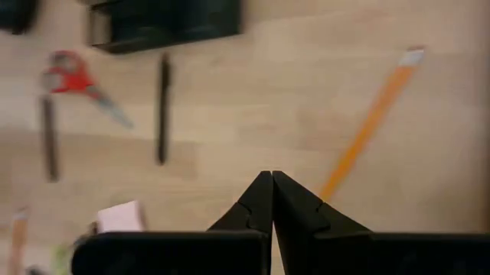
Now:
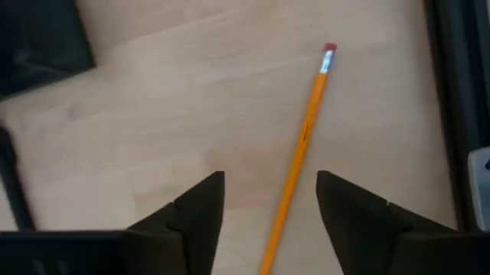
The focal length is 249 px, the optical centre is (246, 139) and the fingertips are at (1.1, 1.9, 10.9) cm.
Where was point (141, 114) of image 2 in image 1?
[261, 72]
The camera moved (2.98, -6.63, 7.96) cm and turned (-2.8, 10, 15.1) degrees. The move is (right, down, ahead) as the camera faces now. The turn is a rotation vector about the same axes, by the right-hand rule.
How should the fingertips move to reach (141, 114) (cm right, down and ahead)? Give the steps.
Same point in image 1: (261, 72)
Lens distortion: small
Corrected for the turn = (261, 72) rotated by (2.8, -10, -15.1) degrees = (198, 62)
Shift in x = 198 - 141 = 57 px
Pixels from centre = 198 - 246 = -48 px
Depth = (focal length × move right - pixels from centre × move ahead) / shift = (249 × 2.98 - (-48) × 7.96) / 57 = (742.02 - (-382.08)) / 57 = 1124.1 / 57 = 19.7 cm
Right of the camera = (x - centre x) × depth / focal length = (141 - 246) × 19.7 / 249 = -8.3 cm
Down from the camera = (y - centre y) × depth / focal length = (114 - 139) × 19.7 / 249 = -2.0 cm
Offset = (right, down, depth) - fingertips = (-8.3, -2.0, 19.7) - (1.1, 1.9, 10.9) = (-9.4, -3.9, 8.8) cm
Would the fingertips close on that exact spot? no
